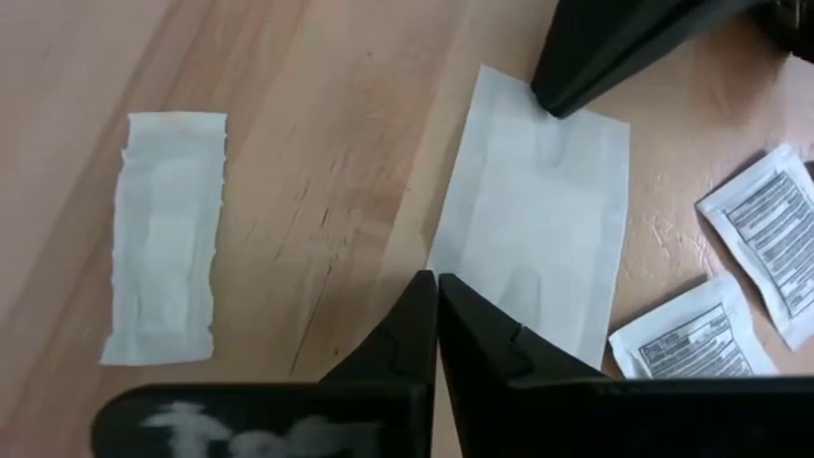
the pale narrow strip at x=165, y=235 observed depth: 0.10 m
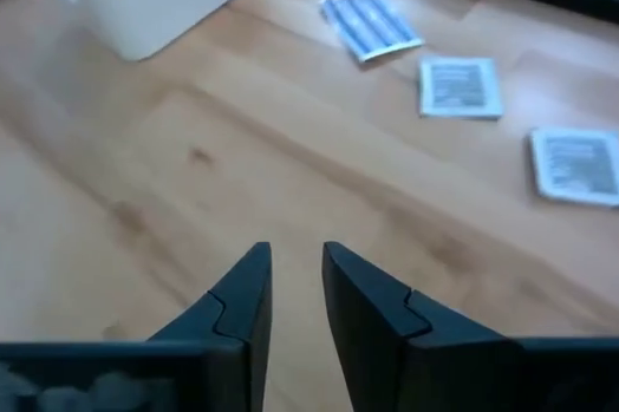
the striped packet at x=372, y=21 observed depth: 0.33 m
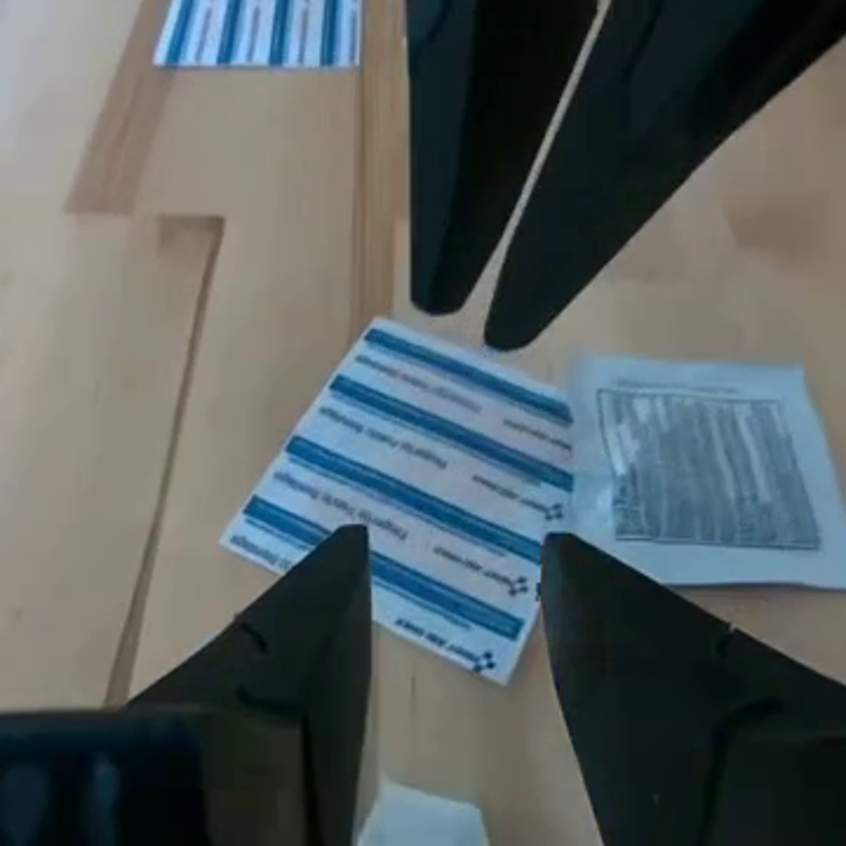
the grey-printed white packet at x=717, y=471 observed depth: 0.15 m
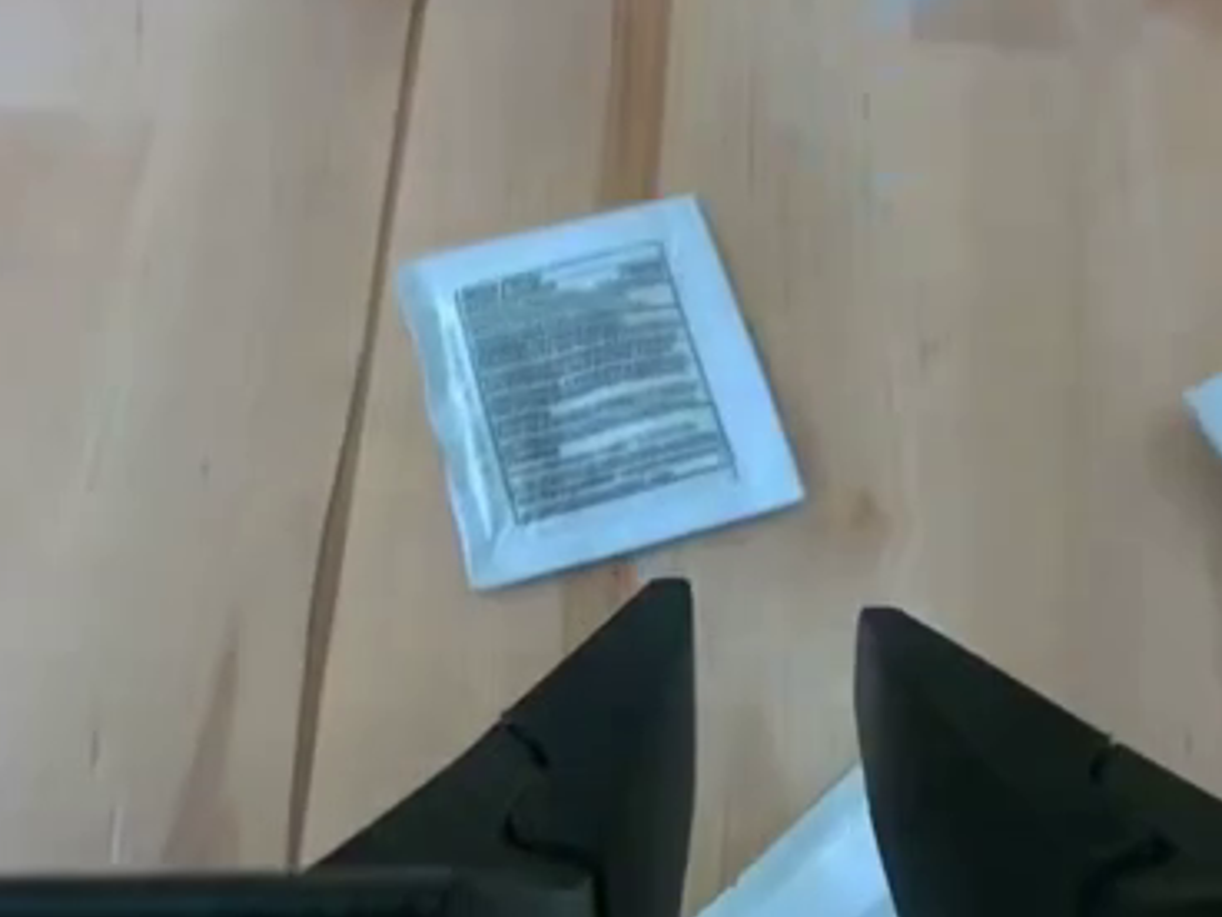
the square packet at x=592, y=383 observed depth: 0.17 m
